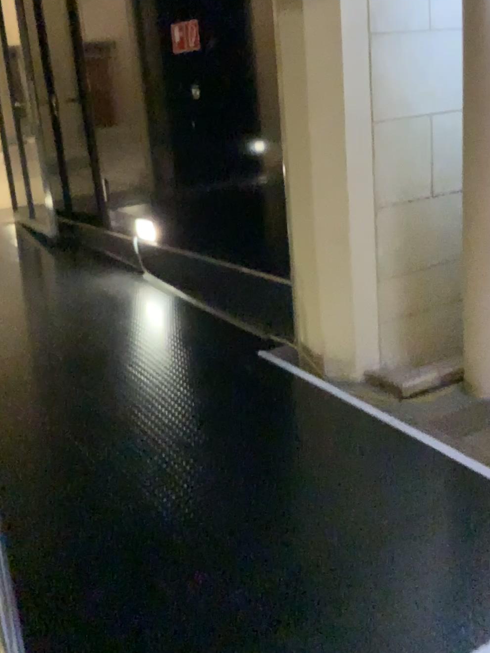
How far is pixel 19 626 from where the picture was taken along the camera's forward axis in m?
1.95

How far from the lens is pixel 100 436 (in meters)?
3.30

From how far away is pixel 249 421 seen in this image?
335cm

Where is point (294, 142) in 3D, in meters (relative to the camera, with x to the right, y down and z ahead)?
(0.23, -0.86, 3.68)

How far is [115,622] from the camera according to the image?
88.4 inches

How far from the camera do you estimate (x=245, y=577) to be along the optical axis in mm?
2402

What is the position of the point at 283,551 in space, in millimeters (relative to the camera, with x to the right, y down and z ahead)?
(119, 703, 2506)

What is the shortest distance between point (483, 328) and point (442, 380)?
1.56ft

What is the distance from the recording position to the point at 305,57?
3525 mm

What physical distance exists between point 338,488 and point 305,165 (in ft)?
5.21

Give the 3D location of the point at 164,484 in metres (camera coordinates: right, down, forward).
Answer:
(-0.29, 0.57, 2.91)

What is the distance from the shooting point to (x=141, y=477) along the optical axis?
9.71ft

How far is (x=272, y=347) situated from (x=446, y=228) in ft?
3.61

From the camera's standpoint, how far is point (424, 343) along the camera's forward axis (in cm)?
415

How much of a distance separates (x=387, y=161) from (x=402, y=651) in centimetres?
237

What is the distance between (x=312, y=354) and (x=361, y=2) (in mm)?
1694

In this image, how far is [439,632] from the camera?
2140 mm

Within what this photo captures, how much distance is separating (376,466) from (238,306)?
1583 mm
